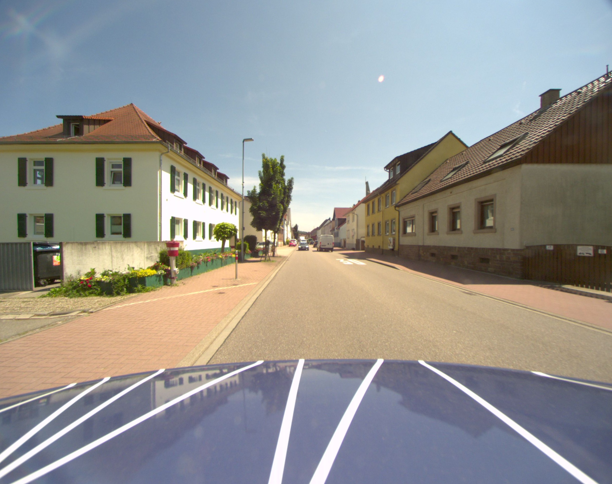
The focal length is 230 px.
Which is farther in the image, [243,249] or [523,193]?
[243,249]

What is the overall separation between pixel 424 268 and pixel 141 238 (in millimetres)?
17494

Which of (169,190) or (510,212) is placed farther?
(169,190)

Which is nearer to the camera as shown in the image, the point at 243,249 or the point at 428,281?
the point at 428,281

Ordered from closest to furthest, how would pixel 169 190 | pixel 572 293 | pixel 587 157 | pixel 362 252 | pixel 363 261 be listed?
1. pixel 572 293
2. pixel 587 157
3. pixel 169 190
4. pixel 363 261
5. pixel 362 252

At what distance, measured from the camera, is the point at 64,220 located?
14792 mm

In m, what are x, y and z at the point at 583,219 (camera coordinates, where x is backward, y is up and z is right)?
(-9.24, 0.86, 10.75)

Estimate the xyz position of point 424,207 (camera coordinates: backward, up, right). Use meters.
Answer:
(-16.55, 2.43, 8.27)

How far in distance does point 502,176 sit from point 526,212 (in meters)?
1.87

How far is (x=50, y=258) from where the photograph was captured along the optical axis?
7396 millimetres

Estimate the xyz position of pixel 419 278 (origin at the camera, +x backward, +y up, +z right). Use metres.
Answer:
(-10.76, -1.67, 5.17)

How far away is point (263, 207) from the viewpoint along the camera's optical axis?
15.0 metres

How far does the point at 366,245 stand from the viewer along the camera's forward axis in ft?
104

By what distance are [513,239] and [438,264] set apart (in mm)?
5487

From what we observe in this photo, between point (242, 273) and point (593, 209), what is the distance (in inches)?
575

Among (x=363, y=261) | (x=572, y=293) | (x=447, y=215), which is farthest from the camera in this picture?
(x=363, y=261)

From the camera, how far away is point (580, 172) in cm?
923

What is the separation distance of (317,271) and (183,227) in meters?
11.8

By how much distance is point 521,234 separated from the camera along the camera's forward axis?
363 inches

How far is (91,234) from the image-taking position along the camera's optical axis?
48.5 ft

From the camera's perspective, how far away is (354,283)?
354 inches

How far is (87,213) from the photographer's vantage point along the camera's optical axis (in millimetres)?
14764

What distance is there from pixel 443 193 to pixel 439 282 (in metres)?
6.93
